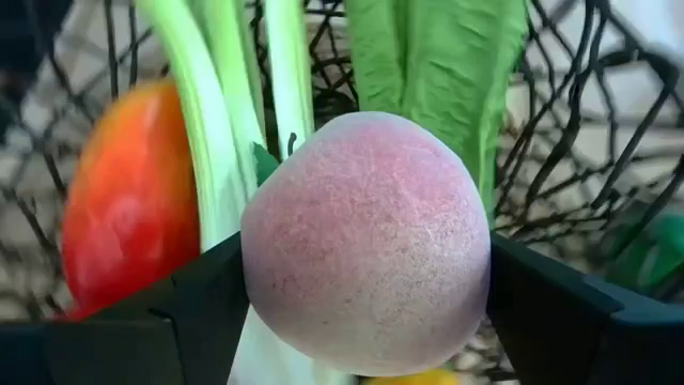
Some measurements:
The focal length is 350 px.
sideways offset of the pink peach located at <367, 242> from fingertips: 5 mm to the left
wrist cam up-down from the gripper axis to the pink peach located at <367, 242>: 18 mm up
